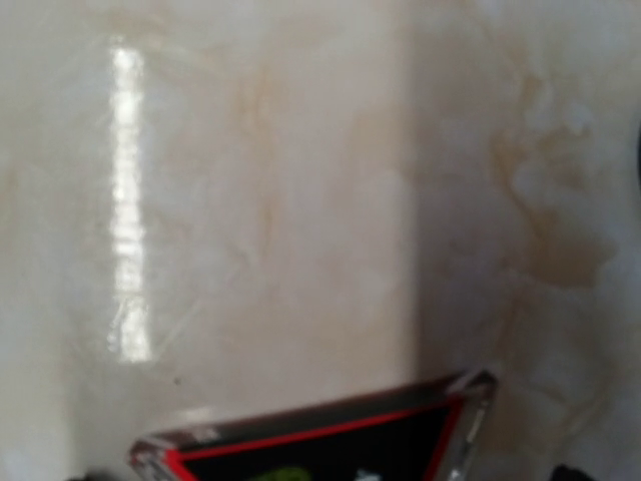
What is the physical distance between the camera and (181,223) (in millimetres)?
94

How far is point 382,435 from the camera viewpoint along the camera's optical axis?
0.310ft

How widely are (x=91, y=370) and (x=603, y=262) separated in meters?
0.11

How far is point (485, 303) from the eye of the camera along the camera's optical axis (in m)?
0.10

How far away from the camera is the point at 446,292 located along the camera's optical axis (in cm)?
9.6

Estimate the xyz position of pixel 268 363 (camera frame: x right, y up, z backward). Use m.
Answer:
(-0.009, -0.023, -0.096)

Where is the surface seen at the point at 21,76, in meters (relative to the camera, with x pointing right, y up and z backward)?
(-0.059, 0.033, -0.091)

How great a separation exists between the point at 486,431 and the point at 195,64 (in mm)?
93

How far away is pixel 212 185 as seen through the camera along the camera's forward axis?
94mm

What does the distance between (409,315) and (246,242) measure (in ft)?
0.11

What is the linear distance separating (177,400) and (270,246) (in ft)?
0.12

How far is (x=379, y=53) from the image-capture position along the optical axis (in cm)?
9.3

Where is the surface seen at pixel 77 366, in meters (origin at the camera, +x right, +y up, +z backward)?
(-0.047, -0.025, -0.095)

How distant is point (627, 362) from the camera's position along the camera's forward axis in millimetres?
99

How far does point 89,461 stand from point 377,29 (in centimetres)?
10.4

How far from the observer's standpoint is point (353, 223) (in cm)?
9.5

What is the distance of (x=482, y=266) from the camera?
96mm

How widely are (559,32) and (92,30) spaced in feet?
0.31
